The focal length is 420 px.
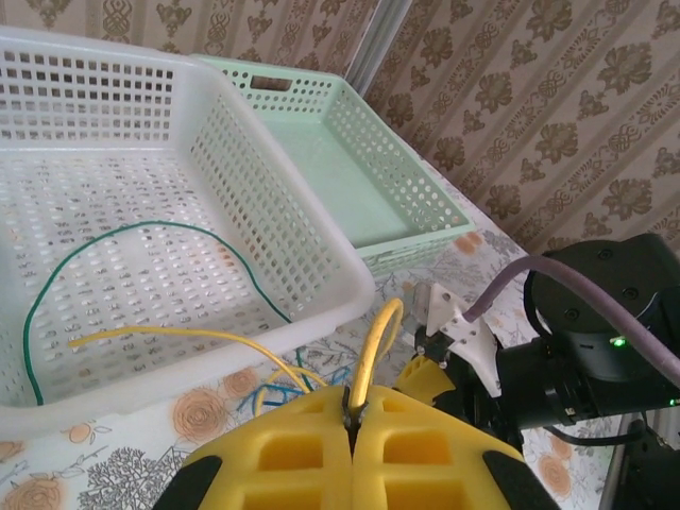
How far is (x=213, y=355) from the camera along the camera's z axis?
23.5 centimetres

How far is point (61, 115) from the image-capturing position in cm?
39.4

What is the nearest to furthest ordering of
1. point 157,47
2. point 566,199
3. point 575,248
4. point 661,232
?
point 575,248
point 157,47
point 661,232
point 566,199

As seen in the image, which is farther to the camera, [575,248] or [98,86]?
[98,86]

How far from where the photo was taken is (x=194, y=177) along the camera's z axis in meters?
0.469

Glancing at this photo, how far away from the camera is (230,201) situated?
0.435 metres

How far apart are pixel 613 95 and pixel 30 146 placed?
2.479 ft

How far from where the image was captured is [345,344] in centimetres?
41.7

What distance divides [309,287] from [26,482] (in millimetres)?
228

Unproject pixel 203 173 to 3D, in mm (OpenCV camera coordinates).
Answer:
(-158, -92, 465)

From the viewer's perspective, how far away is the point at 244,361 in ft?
0.791

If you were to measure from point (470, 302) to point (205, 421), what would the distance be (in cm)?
37.3

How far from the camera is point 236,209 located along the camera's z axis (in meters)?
0.429

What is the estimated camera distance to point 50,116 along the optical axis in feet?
1.275

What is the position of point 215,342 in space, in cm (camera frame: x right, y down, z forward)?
(-10.9, 7.4, 35.1)

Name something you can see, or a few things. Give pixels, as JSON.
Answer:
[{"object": "yellow cable", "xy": [371, 346]}, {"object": "green cable", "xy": [146, 223]}]

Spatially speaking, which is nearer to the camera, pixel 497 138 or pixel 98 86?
pixel 98 86

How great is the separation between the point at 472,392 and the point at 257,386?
6.83 inches
